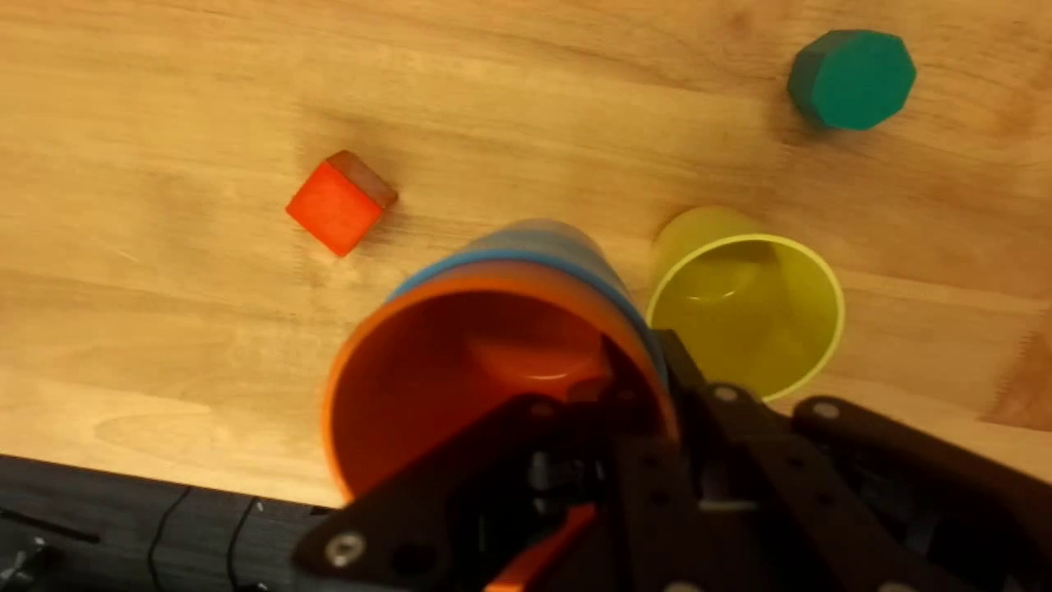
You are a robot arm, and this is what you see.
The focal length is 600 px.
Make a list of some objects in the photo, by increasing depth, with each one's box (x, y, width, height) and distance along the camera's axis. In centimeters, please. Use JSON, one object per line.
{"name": "green octagonal block", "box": [788, 30, 128, 100], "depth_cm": 24.6}
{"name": "red cube", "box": [286, 150, 111, 107], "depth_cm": 29.7}
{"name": "yellow cup", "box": [645, 206, 200, 195], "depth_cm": 29.9}

